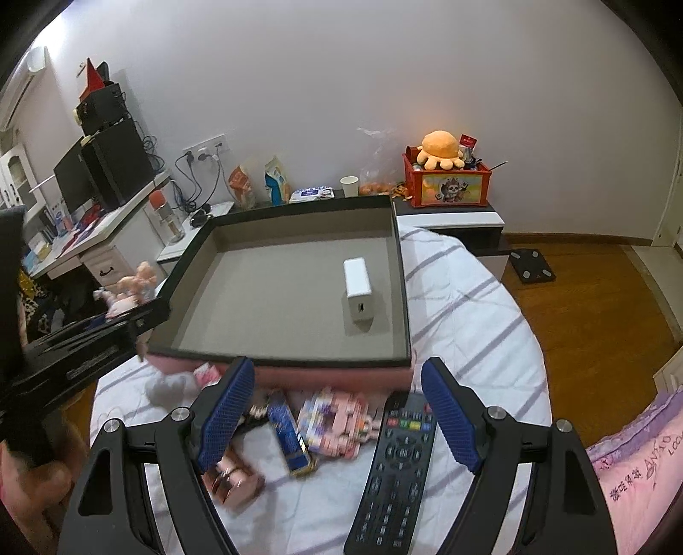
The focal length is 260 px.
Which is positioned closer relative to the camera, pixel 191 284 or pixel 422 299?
pixel 422 299

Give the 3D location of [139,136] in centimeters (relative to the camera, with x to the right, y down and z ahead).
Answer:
(-93.6, -74.0, 81.5)

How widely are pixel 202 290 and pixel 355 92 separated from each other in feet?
3.138

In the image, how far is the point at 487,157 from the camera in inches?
37.68

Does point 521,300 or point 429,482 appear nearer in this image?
point 429,482

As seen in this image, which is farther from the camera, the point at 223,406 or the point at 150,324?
the point at 150,324

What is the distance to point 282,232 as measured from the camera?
0.375 m

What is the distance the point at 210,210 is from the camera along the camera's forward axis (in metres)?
1.155

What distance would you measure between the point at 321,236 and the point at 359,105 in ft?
2.747

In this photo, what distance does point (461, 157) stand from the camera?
85.6 centimetres

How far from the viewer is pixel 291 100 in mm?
845

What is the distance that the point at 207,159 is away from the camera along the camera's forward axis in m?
1.017

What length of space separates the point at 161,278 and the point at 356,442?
1.188 m

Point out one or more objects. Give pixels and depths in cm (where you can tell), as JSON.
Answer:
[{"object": "box", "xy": [398, 275]}, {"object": "scale", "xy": [531, 265], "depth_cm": 115.1}, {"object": "paper cup", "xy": [350, 185], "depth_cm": 102.0}, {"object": "blue tube", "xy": [290, 431], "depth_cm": 19.1}, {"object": "red toy crate", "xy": [448, 185], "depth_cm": 87.4}, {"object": "white charger block", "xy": [357, 282], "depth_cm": 24.7}]

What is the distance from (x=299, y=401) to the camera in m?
0.221

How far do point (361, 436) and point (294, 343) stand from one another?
117 mm

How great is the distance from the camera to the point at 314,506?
0.503ft

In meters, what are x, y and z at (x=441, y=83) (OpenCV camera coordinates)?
(0.419, -0.838, 0.745)
